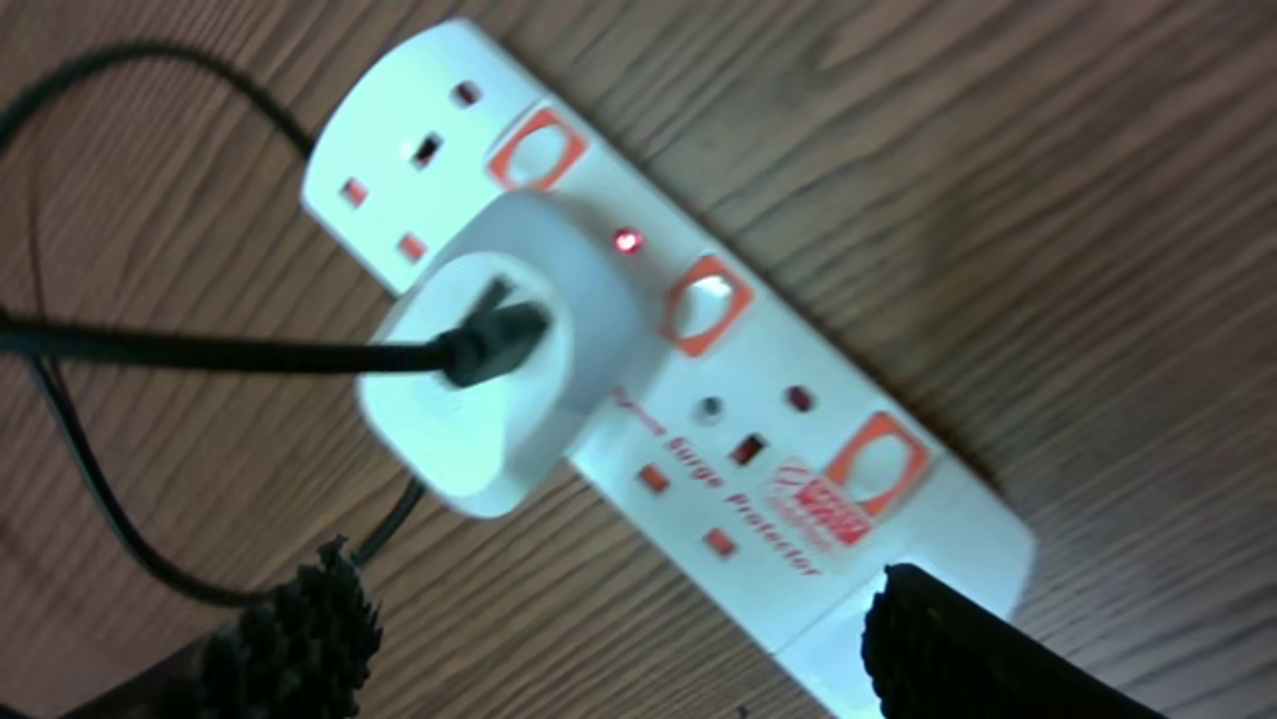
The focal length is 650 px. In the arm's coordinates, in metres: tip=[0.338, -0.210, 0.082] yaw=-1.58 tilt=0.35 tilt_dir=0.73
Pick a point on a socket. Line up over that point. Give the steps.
Socket: at (801, 432)
Going straight down, the gripper lands at: (697, 460)
Offset right in the picture ≈ 0.024 m
Offset up in the picture ≈ 0.008 m
Picture right, in the arm's axes = (cos(yaw), sin(yaw)) = (cos(-1.58), sin(-1.58)) = (-0.009, -1.000)
Picture up, in the arm's axes = (-sin(yaw), cos(yaw)) = (1.000, -0.009)
Move = offset right × picture right + offset up × picture up = 0.024 × (-0.009, -1.000) + 0.008 × (1.000, -0.009) = (0.008, -0.024) m
Goal = tip + move = (0.338, -0.210) + (0.008, -0.024) = (0.346, -0.234) m
Length of the move = √(0.008² + (-0.024)²) = 0.025 m
Lined up to begin with (within 0.02 m)? 0.025 ≥ 0.02, so no
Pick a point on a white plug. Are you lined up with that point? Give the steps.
White plug: at (473, 440)
Going straight down, the gripper lands at: (697, 460)
Offset right in the picture ≈ -0.041 m
Offset up in the picture ≈ 0.012 m
Picture right, in the arm's axes = (cos(yaw), sin(yaw)) = (cos(-1.58), sin(-1.58)) = (-0.009, -1.000)
Picture up, in the arm's axes = (-sin(yaw), cos(yaw)) = (1.000, -0.009)
Move = offset right × picture right + offset up × picture up = -0.041 × (-0.009, -1.000) + 0.012 × (1.000, -0.009) = (0.012, 0.041) m
Goal = tip + move = (0.338, -0.210) + (0.012, 0.041) = (0.350, -0.169) m
Length of the move = √(0.012² + 0.041²) = 0.043 m
Lined up (within 0.02 m)? 0.043 ≥ 0.02, so no
